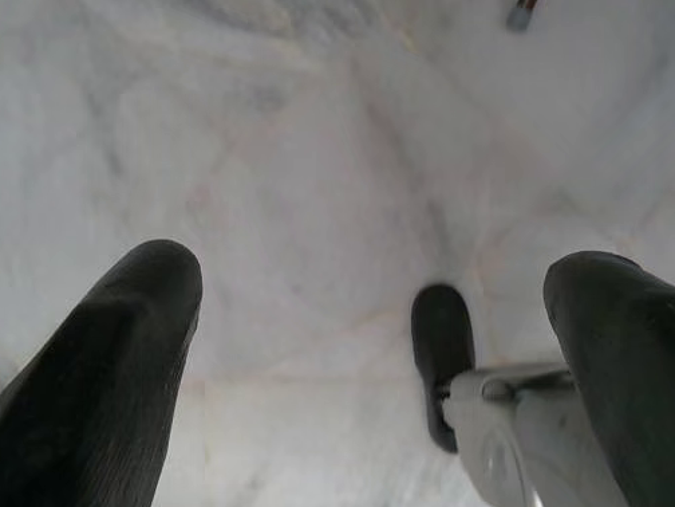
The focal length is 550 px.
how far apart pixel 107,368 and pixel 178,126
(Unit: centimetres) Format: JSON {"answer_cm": 62.8}
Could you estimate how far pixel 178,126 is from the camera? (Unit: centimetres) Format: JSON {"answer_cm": 64.8}
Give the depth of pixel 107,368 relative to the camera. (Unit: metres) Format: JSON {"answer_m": 0.064}
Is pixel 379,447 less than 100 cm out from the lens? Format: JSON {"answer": true}
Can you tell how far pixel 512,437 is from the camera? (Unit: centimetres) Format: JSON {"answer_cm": 28.4}
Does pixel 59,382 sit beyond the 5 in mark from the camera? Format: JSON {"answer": false}
